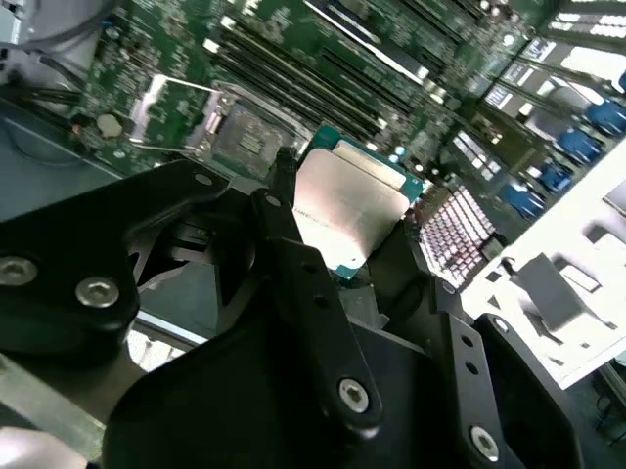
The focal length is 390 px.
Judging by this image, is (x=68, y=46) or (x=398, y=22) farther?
(x=68, y=46)

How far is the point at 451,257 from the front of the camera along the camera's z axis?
11.11 inches

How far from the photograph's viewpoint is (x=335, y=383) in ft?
0.20

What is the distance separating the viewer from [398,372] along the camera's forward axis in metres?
0.08

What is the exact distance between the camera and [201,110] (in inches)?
13.02

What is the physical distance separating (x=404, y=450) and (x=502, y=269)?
0.19 metres

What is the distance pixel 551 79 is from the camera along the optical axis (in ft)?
0.99

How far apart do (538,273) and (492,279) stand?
13.4 centimetres

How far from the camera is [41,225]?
0.228 ft

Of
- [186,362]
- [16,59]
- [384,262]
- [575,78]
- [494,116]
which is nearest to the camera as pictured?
[186,362]

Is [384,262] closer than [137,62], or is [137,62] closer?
[384,262]

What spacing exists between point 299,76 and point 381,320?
0.24 metres

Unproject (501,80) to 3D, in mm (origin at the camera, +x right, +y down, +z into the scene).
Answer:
(152, -122, 308)

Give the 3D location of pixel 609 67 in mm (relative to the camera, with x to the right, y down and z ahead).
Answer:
(170, -94, 219)

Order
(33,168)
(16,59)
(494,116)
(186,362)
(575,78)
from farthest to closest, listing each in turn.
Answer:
1. (16,59)
2. (33,168)
3. (494,116)
4. (575,78)
5. (186,362)

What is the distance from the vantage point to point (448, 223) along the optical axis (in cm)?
31.1

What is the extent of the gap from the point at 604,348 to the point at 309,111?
484 millimetres

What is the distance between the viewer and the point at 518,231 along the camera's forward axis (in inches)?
8.72

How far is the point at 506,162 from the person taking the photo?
0.807ft

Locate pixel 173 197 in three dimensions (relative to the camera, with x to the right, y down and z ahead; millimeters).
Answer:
(-33, -8, 94)

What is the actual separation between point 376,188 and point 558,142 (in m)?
0.15

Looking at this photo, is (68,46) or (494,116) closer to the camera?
(494,116)
